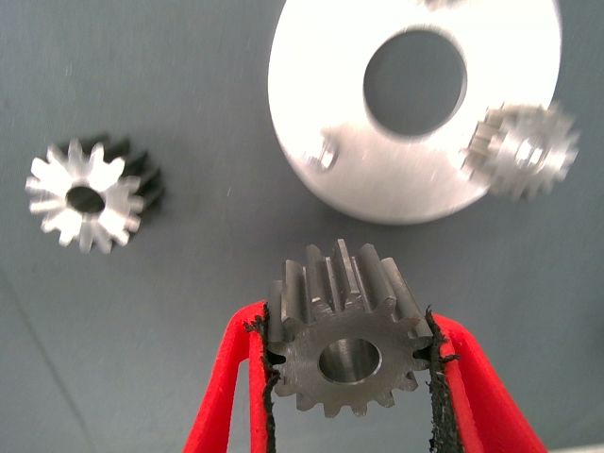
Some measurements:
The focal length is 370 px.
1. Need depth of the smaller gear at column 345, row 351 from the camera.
9.4 centimeters
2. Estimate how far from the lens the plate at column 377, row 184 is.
19.6 centimeters
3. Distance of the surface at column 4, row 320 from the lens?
22.0 centimeters
